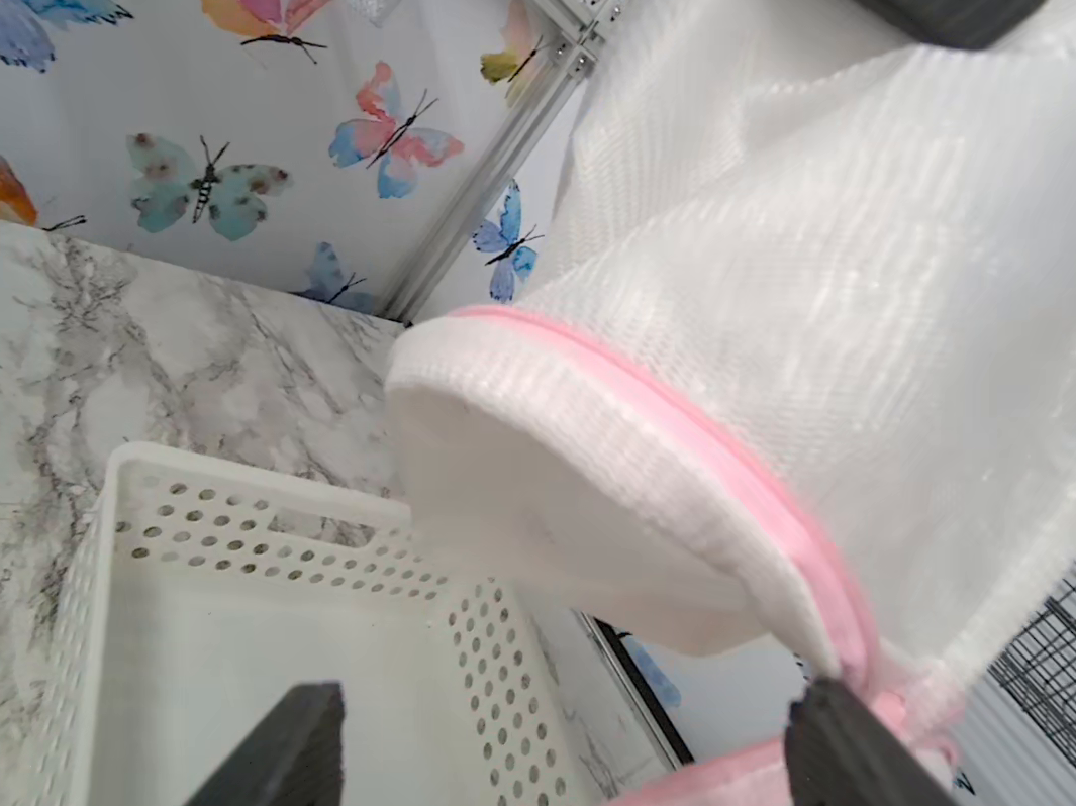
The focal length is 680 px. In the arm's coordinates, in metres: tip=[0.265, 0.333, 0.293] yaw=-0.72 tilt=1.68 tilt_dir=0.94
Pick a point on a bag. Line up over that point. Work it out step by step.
Bag: pixel (885, 266)
Where the gripper would land: (554, 727)
Offset right in the image ≈ 0.000 m
Offset up in the image ≈ 0.018 m
Image right, in the arm's axes = (cos(yaw), sin(yaw)) = (cos(-0.72), sin(-0.72)) = (0.752, -0.659)
Image up, in the arm's axes = (-sin(yaw), cos(yaw)) = (0.659, 0.752)
Move = offset right × image right + offset up × image up = 0.000 × (0.752, -0.659) + 0.018 × (0.659, 0.752) = (0.012, 0.014) m
Goal = tip + move = (0.265, 0.333) + (0.012, 0.014) = (0.277, 0.347) m
Distance to move = √(0.012² + 0.014²) = 0.018 m
Lined up already (within 0.02 m)? 0.018 < 0.02, so yes
